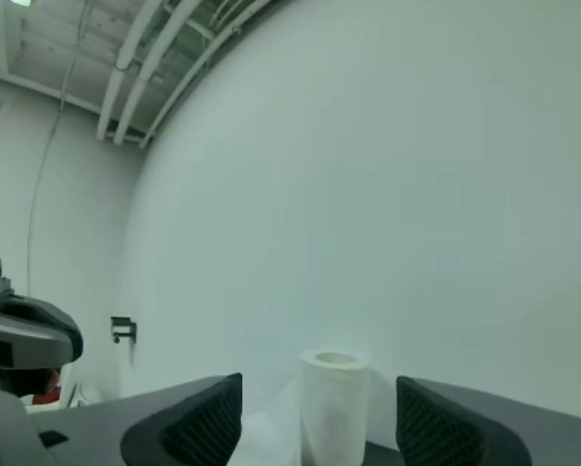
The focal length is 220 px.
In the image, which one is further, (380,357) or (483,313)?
(380,357)

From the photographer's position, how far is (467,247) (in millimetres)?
161

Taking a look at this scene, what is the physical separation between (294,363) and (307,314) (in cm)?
6.6

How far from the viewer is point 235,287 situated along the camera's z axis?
378 mm

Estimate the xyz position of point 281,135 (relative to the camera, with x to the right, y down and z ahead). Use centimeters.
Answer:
(-2.1, -19.0, 42.4)

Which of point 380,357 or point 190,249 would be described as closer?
point 380,357

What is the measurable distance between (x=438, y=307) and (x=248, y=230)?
1.055 feet

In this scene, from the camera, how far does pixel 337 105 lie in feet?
1.121

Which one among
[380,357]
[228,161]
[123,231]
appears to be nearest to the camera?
[380,357]

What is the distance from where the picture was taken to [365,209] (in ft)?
0.815

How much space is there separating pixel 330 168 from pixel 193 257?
0.406 meters

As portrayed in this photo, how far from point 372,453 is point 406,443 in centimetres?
14.2

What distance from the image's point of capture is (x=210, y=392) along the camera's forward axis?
6.2 centimetres

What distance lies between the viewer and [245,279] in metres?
0.363

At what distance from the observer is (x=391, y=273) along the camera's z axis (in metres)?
0.203

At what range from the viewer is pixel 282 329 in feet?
0.909

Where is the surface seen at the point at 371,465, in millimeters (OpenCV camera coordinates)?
(65, 198, 117)

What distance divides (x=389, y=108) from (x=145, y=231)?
3.948ft

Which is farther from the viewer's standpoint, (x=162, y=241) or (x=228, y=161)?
(x=162, y=241)

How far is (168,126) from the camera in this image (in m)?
1.531

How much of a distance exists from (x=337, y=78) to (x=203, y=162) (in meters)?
0.477

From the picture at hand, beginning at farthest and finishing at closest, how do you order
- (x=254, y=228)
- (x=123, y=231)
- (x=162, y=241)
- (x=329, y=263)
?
(x=123, y=231) > (x=162, y=241) > (x=254, y=228) > (x=329, y=263)

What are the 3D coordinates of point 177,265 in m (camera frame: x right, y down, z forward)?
(-0.328, 0.084, 0.607)
